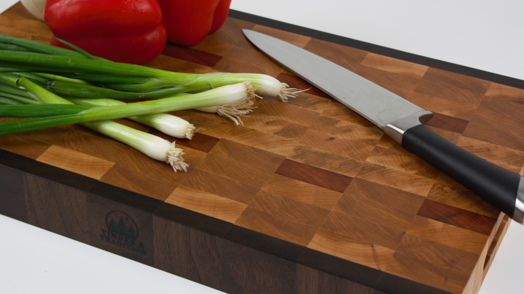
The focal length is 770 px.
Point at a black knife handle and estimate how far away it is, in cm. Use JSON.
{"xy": [465, 167], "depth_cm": 55.3}
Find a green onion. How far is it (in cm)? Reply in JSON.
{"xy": [107, 127], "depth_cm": 60.6}
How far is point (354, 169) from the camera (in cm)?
58.4
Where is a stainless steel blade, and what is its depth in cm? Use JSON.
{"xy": [336, 81], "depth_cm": 65.5}
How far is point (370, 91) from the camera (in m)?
0.640
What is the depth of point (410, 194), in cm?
56.5
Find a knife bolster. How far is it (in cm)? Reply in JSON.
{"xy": [406, 124], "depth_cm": 59.7}
